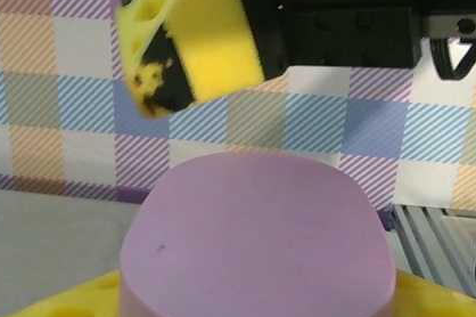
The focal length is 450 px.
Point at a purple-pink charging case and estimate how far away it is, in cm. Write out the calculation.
Pixel: (256, 286)
Endpoints: (121, 273), (394, 273)
Size in pixels = 394 - 121 = 273 px
True size ≈ 3.5 cm
Depth = focal length × true size / size in pixels = 450 × 3.5 / 273 = 5.8 cm
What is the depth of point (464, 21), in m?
0.144
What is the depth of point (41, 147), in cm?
72.1
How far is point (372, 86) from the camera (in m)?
0.642
